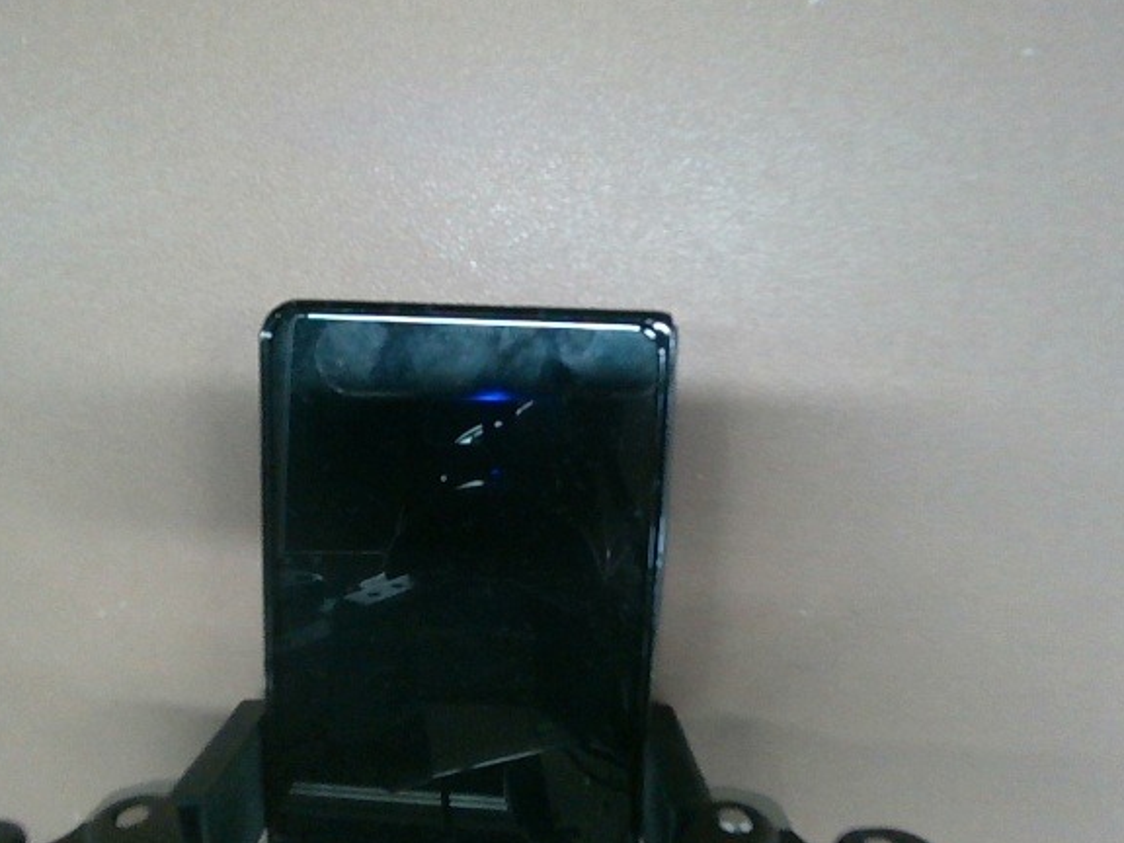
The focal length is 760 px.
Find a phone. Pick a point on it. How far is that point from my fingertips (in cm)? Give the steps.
Where the fingertips would meet: at (462, 734), depth ≈ 16.4 cm
Phone: at (461, 457), depth ≈ 12.9 cm
Ahead = object depth − fingertip depth = 12.9 − 16.4 = -3.5 cm
Right of the fingertips ≈ 0.2 cm
Down from the fingertips ≈ -6.0 cm
Distance = √(ahead² + right² + down²) = √((-3.5)² + 0.2² + (-6.0)²) = 6.9 cm
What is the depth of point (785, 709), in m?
0.141
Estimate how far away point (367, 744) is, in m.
0.137
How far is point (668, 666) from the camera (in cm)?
14.3
